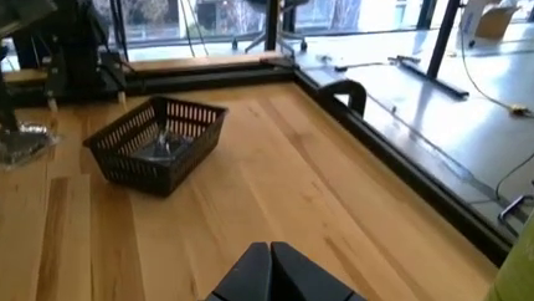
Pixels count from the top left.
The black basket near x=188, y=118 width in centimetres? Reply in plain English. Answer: The black basket near x=188, y=118 is approximately 16.8 cm in width.
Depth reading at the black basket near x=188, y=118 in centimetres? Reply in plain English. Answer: Seen from the camera, the black basket near x=188, y=118 lies at a depth of 54.2 cm.
